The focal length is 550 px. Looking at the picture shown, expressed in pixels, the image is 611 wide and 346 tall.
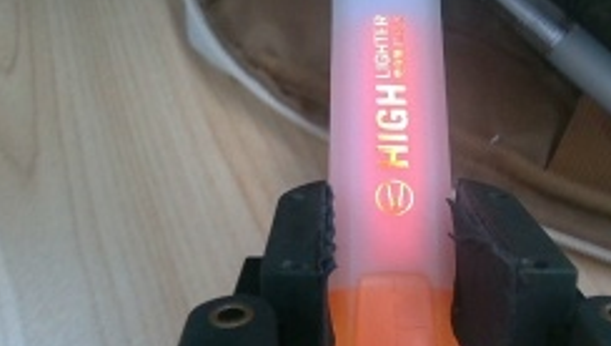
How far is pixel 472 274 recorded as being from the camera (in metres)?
0.08

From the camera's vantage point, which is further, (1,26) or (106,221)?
(1,26)

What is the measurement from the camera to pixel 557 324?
0.218 ft

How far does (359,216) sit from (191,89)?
10.5 centimetres

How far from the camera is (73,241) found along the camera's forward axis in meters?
0.16

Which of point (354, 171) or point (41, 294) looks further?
point (41, 294)

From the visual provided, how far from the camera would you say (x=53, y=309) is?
14.8cm

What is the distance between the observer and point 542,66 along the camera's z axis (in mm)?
163

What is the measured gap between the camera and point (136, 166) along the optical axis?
0.543 ft

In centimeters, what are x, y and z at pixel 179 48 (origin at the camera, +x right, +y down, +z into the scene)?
(-4.1, -4.1, 18.4)

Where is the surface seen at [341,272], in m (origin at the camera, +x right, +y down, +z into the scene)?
(0.006, 0.015, 0.084)

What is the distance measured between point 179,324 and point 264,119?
0.214 feet

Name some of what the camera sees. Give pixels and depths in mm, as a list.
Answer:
- orange translucent highlighter (386, 146): 92 mm

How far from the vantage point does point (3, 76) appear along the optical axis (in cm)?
18.4

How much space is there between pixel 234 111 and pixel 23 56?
2.95 inches

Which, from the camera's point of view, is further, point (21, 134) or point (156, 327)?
point (21, 134)

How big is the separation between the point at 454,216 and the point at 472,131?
7.7 cm

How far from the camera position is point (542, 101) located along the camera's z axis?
158 mm
